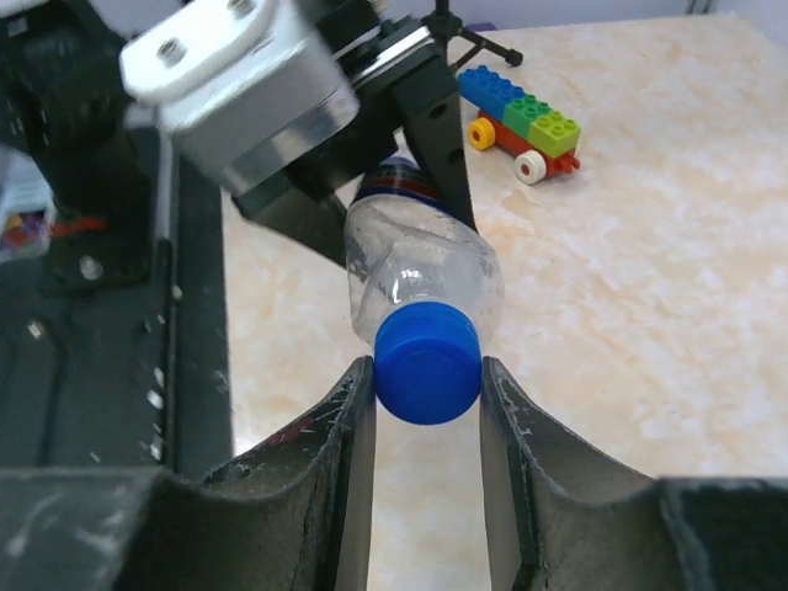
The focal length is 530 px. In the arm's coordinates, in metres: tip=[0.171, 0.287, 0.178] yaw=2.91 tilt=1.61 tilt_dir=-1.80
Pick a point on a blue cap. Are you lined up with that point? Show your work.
Blue cap: at (425, 344)
Where the gripper would land if lowered straight down: (431, 372)
Error right in the picture ≈ -0.004 m
Error up in the picture ≈ -0.002 m
Picture right, in the arm's axes = (cos(yaw), sin(yaw)) = (cos(2.91), sin(2.91)) = (-0.973, 0.230)
Picture up, in the arm's axes = (-sin(yaw), cos(yaw)) = (-0.230, -0.973)
Move = error right * picture right + error up * picture up = -0.004 * (-0.973, 0.230) + (-0.002) * (-0.230, -0.973) = (0.004, 0.001) m
Goal = tip + move = (0.171, 0.287) + (0.004, 0.001) = (0.175, 0.288) m
Distance to move = sqrt(0.004^2 + 0.001^2) = 0.004 m
Lined up (within 0.02 m)? 0.004 < 0.02, so yes
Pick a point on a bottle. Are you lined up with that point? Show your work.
Bottle: at (425, 282)
Where the gripper would land if lowered straight down: (431, 372)
Error right in the picture ≈ -0.003 m
Error up in the picture ≈ 0.033 m
Picture right, in the arm's axes = (cos(yaw), sin(yaw)) = (cos(2.91), sin(2.91)) = (-0.973, 0.230)
Picture up, in the arm's axes = (-sin(yaw), cos(yaw)) = (-0.230, -0.973)
Move = error right * picture right + error up * picture up = -0.003 * (-0.973, 0.230) + 0.033 * (-0.230, -0.973) = (-0.005, -0.033) m
Goal = tip + move = (0.171, 0.287) + (-0.005, -0.033) = (0.166, 0.254) m
Distance to move = sqrt((-0.005)^2 + (-0.033)^2) = 0.033 m
Lined up (within 0.02 m)? 0.033 >= 0.02, so no
